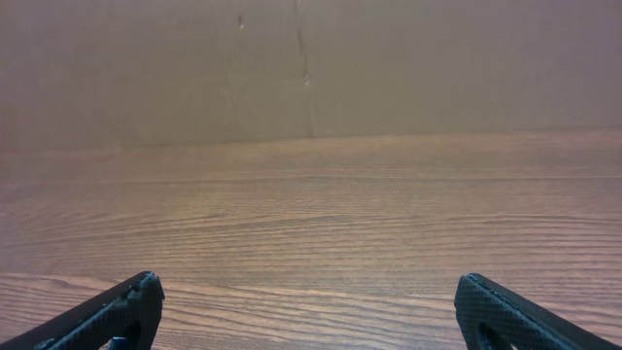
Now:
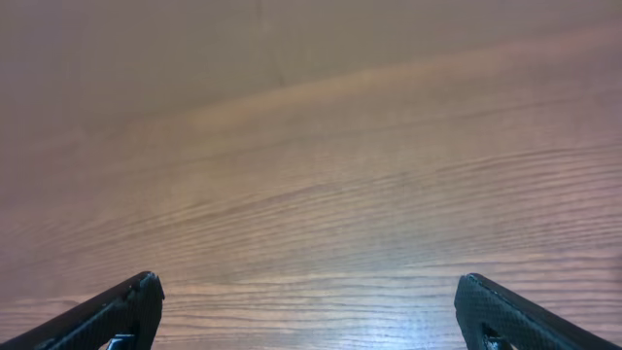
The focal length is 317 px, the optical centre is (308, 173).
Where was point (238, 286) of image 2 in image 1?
[234, 290]
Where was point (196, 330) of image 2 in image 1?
[181, 324]
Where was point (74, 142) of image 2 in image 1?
[108, 154]
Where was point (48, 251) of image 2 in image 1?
[54, 235]
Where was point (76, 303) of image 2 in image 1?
[65, 283]
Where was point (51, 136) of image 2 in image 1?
[88, 147]
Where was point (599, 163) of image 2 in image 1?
[611, 233]
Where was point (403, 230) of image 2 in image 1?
[410, 264]
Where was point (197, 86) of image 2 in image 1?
[234, 124]
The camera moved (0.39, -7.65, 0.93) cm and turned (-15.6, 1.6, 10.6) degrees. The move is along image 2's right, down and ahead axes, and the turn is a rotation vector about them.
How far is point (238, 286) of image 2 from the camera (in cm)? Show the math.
Match in image 1: (234, 290)
Lens distortion: small
With the camera's turn undone = (234, 290) rotated by (15.6, -1.6, -10.6) degrees = (243, 211)
Parallax in y = 211 - 286 = -75 px
Pixels from centre = 211 - 173 = 38 px
Depth = (focal length · move down - pixels from centre · move ahead) / parallax = (317 · (-7.65) - 38 · 0.93) / (-75) = (-2425.05 - 35.34) / (-75) = -2460.39 / (-75) = 32.8 cm
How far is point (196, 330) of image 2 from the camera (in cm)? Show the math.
Match in image 1: (181, 324)
Lens distortion: small
With the camera's turn undone = (181, 324) rotated by (15.6, -1.6, -10.6) degrees = (203, 249)
Parallax in y = 249 - 330 = -81 px
Pixels from centre = 249 - 173 = 76 px
Depth = (focal length · move down - pixels from centre · move ahead) / parallax = (317 · (-7.65) - 76 · 0.93) / (-81) = (-2425.05 - 70.68) / (-81) = -2495.73 / (-81) = 30.8 cm
